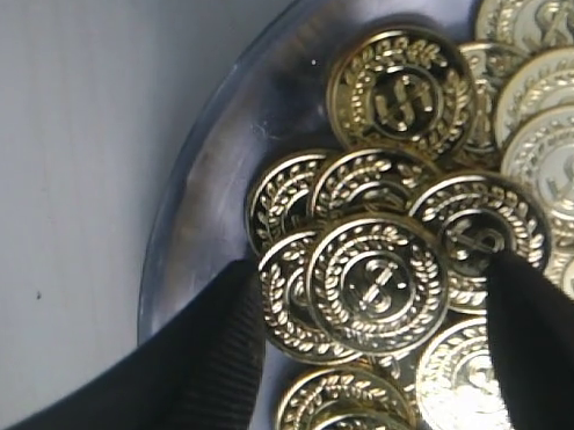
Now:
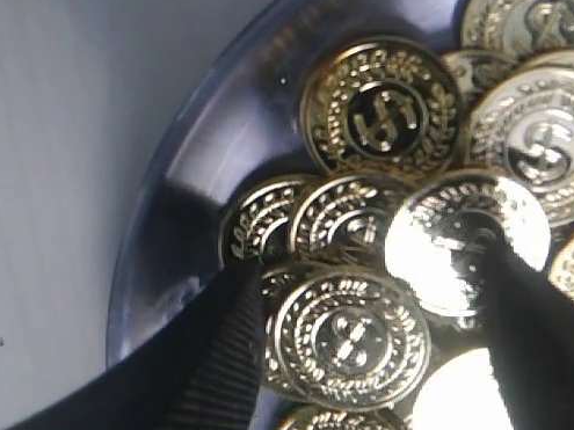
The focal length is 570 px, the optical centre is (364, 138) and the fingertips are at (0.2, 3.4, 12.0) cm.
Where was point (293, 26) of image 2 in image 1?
[324, 13]
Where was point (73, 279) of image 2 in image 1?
[110, 242]
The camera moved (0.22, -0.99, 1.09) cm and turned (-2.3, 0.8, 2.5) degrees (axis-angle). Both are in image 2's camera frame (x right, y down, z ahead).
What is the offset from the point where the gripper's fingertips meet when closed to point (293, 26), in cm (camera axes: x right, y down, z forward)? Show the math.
Match in image 1: (324, 13)
Lens distortion: small
With the camera's turn undone = (324, 13) rotated by (2.3, -0.8, -2.5) degrees = (310, -9)
Shift in y = -9 − 26 = -35 px
Pixels from centre = -9 − 138 = -147 px
Depth = (focal length × move down − pixels from centre × move ahead) ÷ shift = (570 × (-0.99) − (-147) × 1.09) ÷ (-35) = (-564.3 − (-160.23)) ÷ (-35) = -404.07 ÷ (-35) = 11.5 cm
Right of the camera = (x − centre x) × depth ÷ focal length = (293 − 364) × 11.5 ÷ 570 = -1.4 cm
Down from the camera = (y − centre y) × depth ÷ focal length = (26 − 138) × 11.5 ÷ 570 = -2.3 cm
Offset = (right, down, depth) − fingertips = (-1.4, -2.3, 11.5) − (0.2, 3.4, 12.0) = (-1.6, -5.7, -0.5) cm
Would closing now pinch that exact spot? no
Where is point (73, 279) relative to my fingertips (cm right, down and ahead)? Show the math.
Match in image 1: (110, 242)
Lens distortion: small
With the camera's turn undone = (110, 242) rotated by (2.3, -0.8, -2.5) degrees = (106, 230)
Shift in y = 230 − 279 = -49 px
Pixels from centre = 230 − 138 = 92 px
Depth = (focal length × move down − pixels from centre × move ahead) ÷ shift = (570 × (-0.99) − 92 × 1.09) ÷ (-49) = (-564.3 − 100.28) ÷ (-49) = -664.58 ÷ (-49) = 13.6 cm
Right of the camera = (x − centre x) × depth ÷ focal length = (73 − 364) × 13.6 ÷ 570 = -6.9 cm
Down from the camera = (y − centre y) × depth ÷ focal length = (279 − 138) × 13.6 ÷ 570 = 3.4 cm
Offset = (right, down, depth) − fingertips = (-6.9, 3.4, 13.6) − (0.2, 3.4, 12.0) = (-7.1, 0.0, 1.6) cm
Would closing now pinch that exact spot? no
